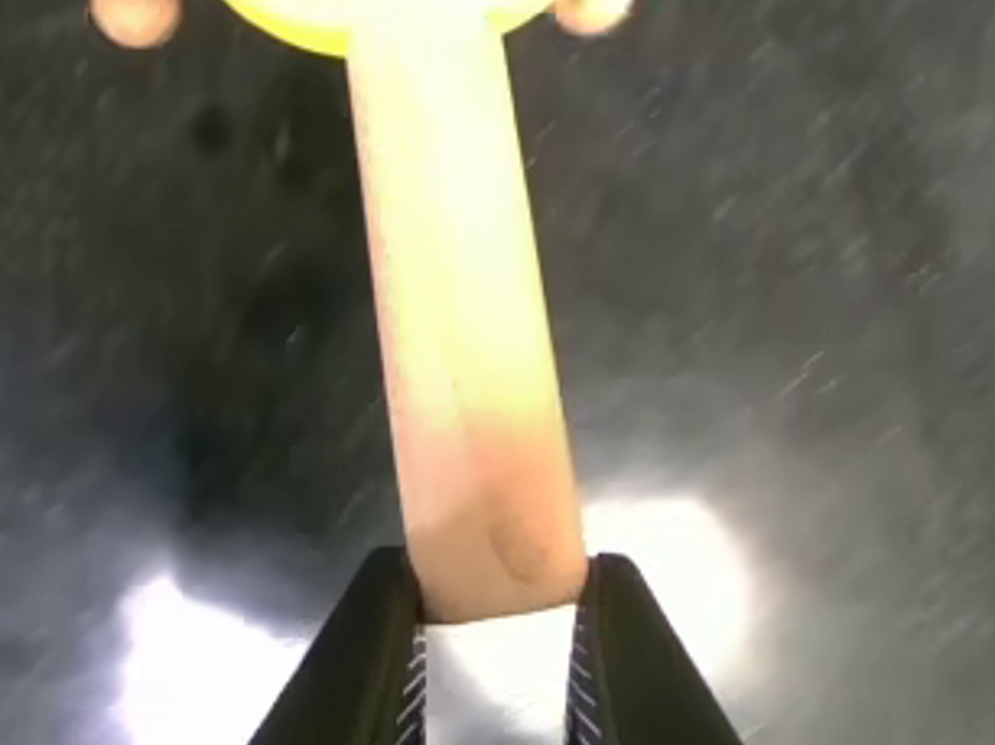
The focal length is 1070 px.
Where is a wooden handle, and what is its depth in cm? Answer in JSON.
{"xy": [486, 476], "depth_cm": 9.1}
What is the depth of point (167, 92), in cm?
20.1
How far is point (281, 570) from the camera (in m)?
0.197
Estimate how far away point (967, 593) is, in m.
0.220
